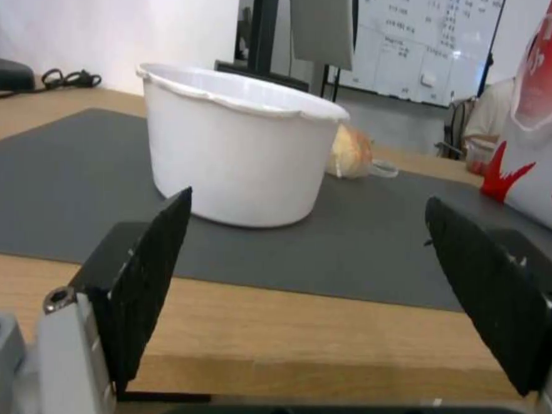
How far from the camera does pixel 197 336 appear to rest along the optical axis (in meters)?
0.193

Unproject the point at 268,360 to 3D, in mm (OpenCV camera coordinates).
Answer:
(-5, 73, 191)

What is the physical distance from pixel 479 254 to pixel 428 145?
354.8 centimetres

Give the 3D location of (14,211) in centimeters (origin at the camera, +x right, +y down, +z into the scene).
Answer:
(-21.6, 0.3, 25.3)

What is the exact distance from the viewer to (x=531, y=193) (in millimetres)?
502

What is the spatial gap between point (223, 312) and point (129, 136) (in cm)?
33.4

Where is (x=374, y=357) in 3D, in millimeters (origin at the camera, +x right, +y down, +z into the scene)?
(68, 77, 204)

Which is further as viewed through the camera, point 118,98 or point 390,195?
point 118,98

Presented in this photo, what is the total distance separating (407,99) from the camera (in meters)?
2.862

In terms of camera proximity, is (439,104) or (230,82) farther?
(439,104)

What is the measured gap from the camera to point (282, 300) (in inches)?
9.11

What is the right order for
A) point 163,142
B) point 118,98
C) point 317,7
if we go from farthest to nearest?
point 317,7 > point 118,98 > point 163,142

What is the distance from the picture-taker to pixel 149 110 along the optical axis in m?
0.288

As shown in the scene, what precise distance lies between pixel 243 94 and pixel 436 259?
30.3 cm

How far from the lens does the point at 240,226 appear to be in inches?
11.64

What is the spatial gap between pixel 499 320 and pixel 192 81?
0.398 m

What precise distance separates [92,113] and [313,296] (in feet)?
1.537

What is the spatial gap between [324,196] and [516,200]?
397 millimetres

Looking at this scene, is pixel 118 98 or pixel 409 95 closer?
pixel 118 98

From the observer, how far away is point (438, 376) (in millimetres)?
211

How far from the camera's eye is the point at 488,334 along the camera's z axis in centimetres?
9.4

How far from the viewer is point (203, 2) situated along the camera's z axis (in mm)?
705

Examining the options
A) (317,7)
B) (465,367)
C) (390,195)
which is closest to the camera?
(465,367)
